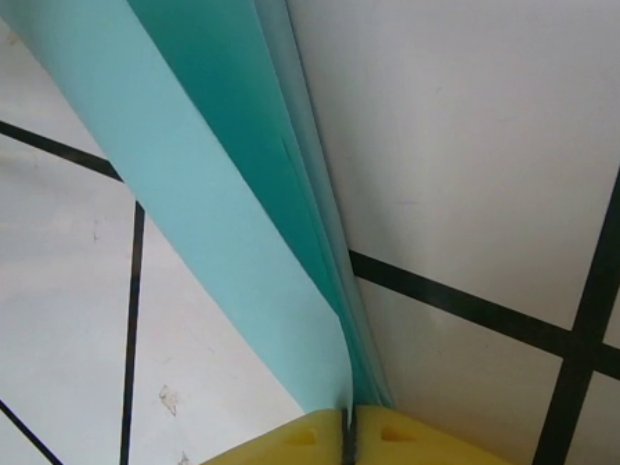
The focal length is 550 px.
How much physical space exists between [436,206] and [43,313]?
0.451ft

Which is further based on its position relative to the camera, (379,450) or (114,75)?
(114,75)

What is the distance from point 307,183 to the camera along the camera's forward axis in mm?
91

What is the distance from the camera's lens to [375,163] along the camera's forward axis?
0.288ft

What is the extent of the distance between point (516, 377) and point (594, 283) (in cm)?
1.8

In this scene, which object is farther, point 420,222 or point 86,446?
point 86,446

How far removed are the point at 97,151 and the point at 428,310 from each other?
0.317ft

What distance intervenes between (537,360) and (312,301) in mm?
37

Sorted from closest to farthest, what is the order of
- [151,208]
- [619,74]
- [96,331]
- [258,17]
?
[619,74] < [258,17] < [151,208] < [96,331]

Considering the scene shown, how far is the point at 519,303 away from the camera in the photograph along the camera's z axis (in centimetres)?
7.5

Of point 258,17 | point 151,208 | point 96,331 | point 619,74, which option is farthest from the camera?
point 96,331

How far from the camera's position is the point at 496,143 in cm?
7.5

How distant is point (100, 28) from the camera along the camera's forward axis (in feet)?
0.35

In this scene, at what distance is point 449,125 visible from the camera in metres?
0.08

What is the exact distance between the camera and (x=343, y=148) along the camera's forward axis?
0.09 m

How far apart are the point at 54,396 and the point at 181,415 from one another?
0.07 metres

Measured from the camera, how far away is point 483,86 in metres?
0.07

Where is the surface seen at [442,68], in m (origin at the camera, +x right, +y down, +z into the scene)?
(0.019, -0.024, 0.079)

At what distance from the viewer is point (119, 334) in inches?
5.66

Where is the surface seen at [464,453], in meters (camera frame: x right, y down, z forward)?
(0.021, 0.029, 0.071)

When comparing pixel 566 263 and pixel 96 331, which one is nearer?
pixel 566 263

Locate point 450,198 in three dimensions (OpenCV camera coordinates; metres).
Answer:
(0.021, -0.005, 0.080)
